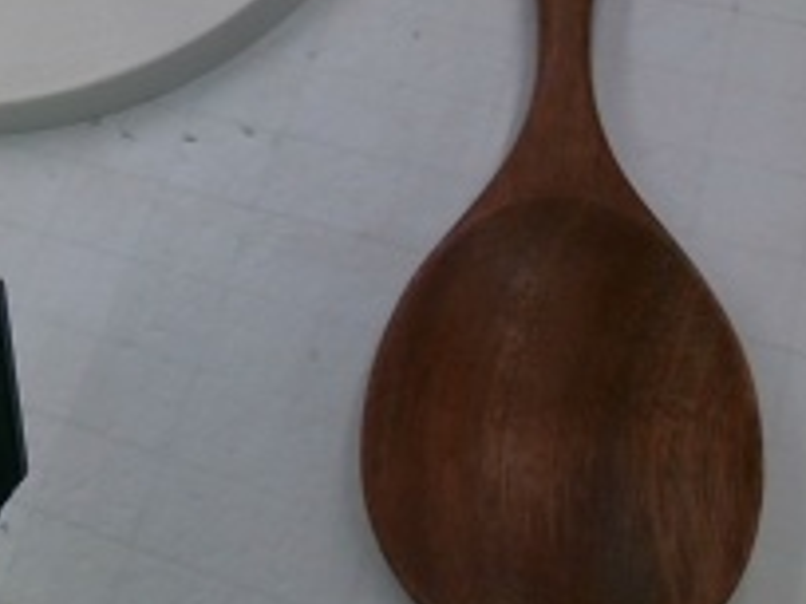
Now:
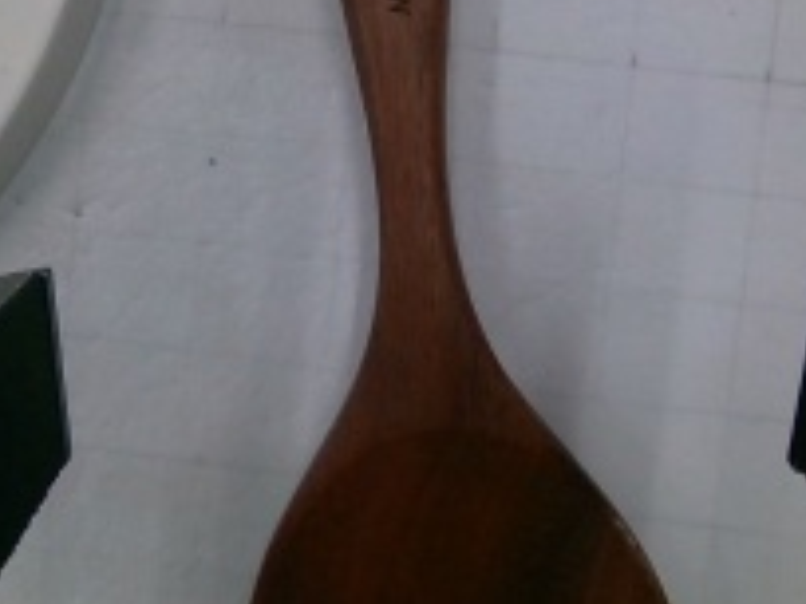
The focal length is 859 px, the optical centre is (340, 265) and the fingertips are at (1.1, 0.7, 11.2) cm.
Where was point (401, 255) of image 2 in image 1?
[553, 75]
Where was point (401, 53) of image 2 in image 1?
out of view
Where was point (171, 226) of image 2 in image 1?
[378, 72]
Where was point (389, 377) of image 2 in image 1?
[530, 153]
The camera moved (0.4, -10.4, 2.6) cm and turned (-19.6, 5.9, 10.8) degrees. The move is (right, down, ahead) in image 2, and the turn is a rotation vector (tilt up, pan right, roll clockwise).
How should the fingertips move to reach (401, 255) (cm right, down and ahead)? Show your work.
Same point in image 1: (553, 75)
Lens distortion: small
With the camera's turn undone = (553, 75) rotated by (19.6, -5.9, -10.8) degrees = (412, -300)
Disparity in y = -300 - 255 = -555 px
Pixels from centre = -300 - 265 = -565 px
Depth = (focal length * move down - pixels from centre * move ahead) / disparity = (859 * (-10.4) - (-565) * 2.6) / (-555) = (-8933.6 - (-1469)) / (-555) = -7464.6 / (-555) = 13.4 cm
Right of the camera = (x - centre x) * depth / focal length = (401 - 340) * 13.4 / 859 = 1.0 cm
Down from the camera = (y - centre y) * depth / focal length = (255 - 265) * 13.4 / 859 = -0.2 cm
Offset = (right, down, depth) - fingertips = (1.0, -0.2, 13.4) - (1.1, 0.7, 11.2) = (-0.1, -0.9, 2.2) cm
Would the fingertips close on that exact spot? no
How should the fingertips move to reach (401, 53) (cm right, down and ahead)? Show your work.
Same point in image 1: out of view, so can't triangulate
Estimated depth ~ 13.6 cm
Right of the camera = (x - centre x) * depth / focal length = (401 - 340) * 13.6 / 859 = 1.0 cm
Down from the camera = (y - centre y) * depth / focal length = (53 - 265) * 13.6 / 859 = -3.4 cm
Offset = (right, down, depth) - fingertips = (1.0, -3.4, 13.6) - (1.1, 0.7, 11.2) = (-0.1, -4.1, 2.4) cm
Would the fingertips close on that exact spot? no
